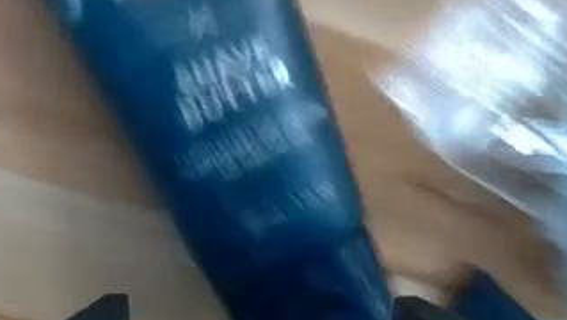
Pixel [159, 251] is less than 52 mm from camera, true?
No.
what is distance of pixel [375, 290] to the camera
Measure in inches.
4 in.
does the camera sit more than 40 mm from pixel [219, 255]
Yes.
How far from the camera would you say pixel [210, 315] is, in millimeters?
115 mm.
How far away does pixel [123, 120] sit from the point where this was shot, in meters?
0.10 m.
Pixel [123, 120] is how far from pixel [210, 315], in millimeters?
45 mm.
